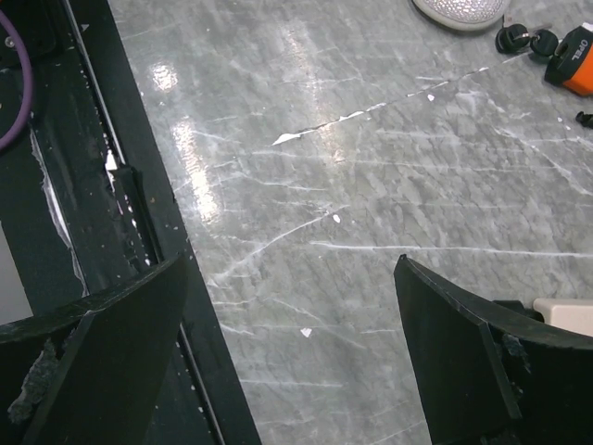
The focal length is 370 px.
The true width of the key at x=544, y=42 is 2.2 cm.
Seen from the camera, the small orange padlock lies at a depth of 31.8 cm.
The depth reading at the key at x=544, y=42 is 32.2 cm.
